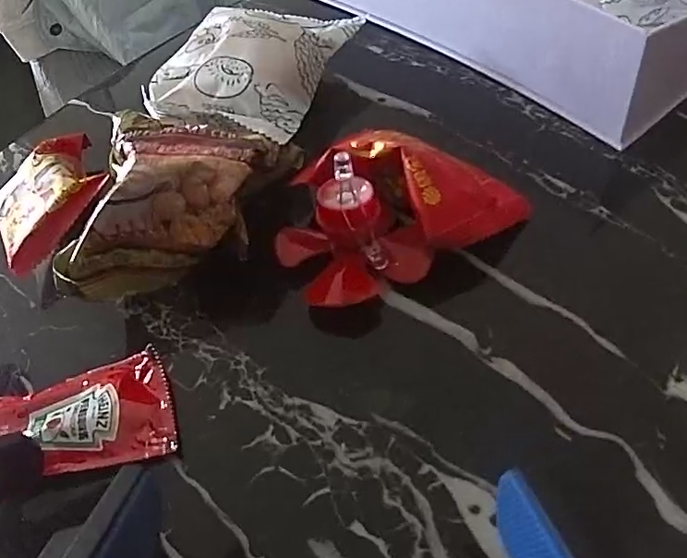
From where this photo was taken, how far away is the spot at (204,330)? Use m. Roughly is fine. ~0.19 m
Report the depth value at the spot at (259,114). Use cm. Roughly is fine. ~22 cm
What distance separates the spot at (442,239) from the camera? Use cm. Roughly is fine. ~18 cm
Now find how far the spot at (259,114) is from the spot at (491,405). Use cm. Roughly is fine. ~14 cm
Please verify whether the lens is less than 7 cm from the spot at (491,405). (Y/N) N
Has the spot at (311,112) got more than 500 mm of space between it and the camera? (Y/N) N
